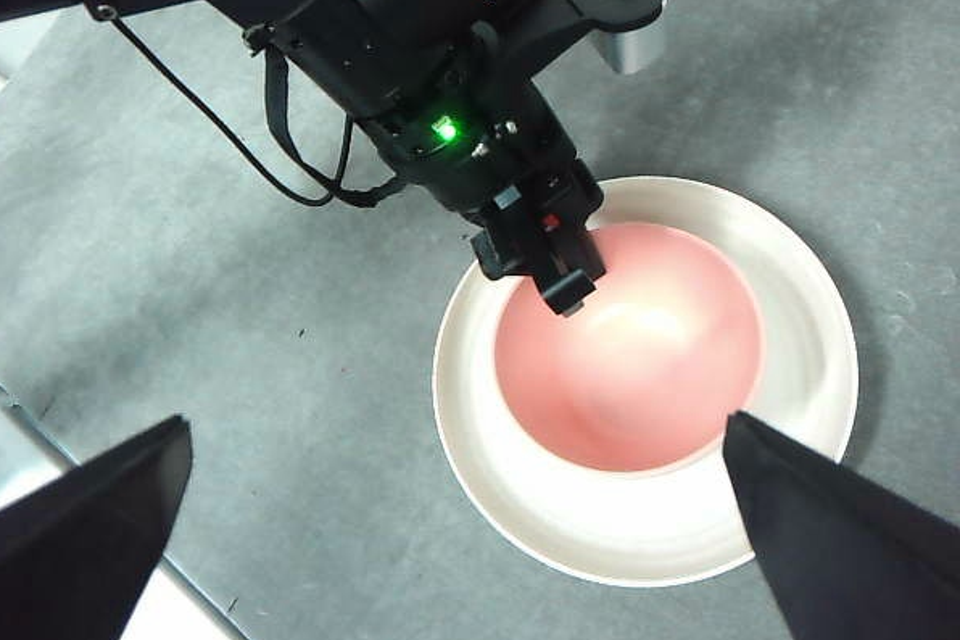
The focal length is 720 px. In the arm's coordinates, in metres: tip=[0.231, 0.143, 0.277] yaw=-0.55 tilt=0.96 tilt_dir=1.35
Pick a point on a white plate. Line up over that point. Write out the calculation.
White plate: at (654, 529)
Spot straight below the gripper: (695, 590)
Offset right in the image ≈ -0.013 m
Offset up in the image ≈ 0.025 m
Image right, in the arm's axes = (cos(yaw), sin(yaw)) = (cos(-0.55), sin(-0.55)) = (0.853, -0.523)
Image up, in the arm's axes = (-sin(yaw), cos(yaw)) = (0.523, 0.853)
Move = offset right * image right + offset up * image up = -0.013 * (0.853, -0.523) + 0.025 * (0.523, 0.853) = (0.002, 0.028) m
Goal = tip + move = (0.231, 0.143) + (0.002, 0.028) = (0.233, 0.171) m
Distance to move = sqrt(0.002^2 + 0.028^2) = 0.028 m
Lined up to begin with (within 0.02 m)? 0.028 >= 0.02, so no
